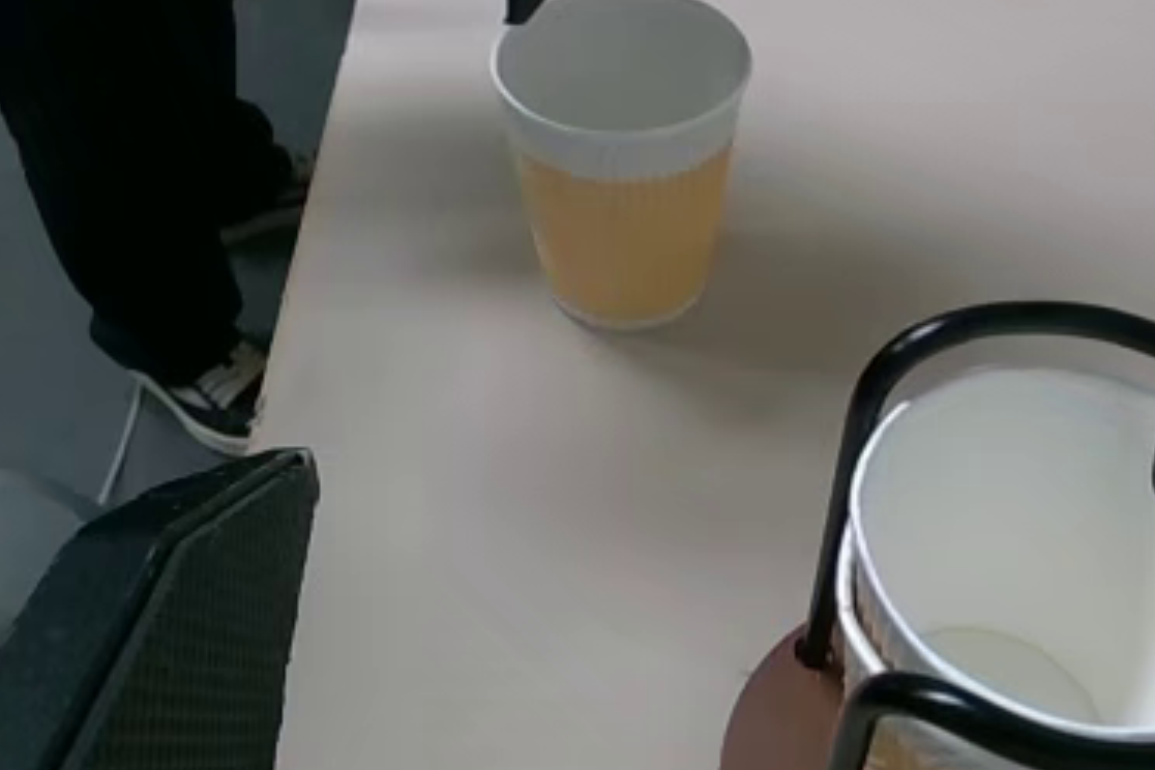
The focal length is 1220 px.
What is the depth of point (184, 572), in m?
0.076
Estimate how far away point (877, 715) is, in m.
0.178
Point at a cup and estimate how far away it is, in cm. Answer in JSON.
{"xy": [625, 79], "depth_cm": 38.0}
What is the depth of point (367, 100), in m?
0.480
